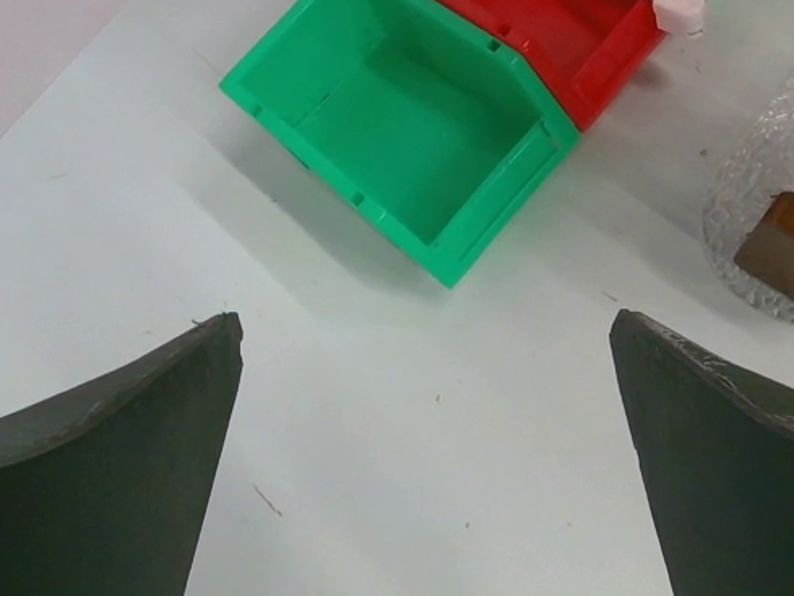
(1) Do you know how wide the green plastic bin at pixel (432, 127) is? Use m. Use a full sentence.
Solution: The green plastic bin at pixel (432, 127) is roughly 0.119 m across.
(2) Checking: how far is the red plastic bin at pixel (583, 33) from my camera right now? Use m. Use a full sentence.
Solution: Looking through the camera, the red plastic bin at pixel (583, 33) is about 0.423 m away.
(3) Please, the length of the green plastic bin at pixel (432, 127)? Use m. Use a full sentence.
Solution: The estimate for the length of the green plastic bin at pixel (432, 127) is 0.186 m.
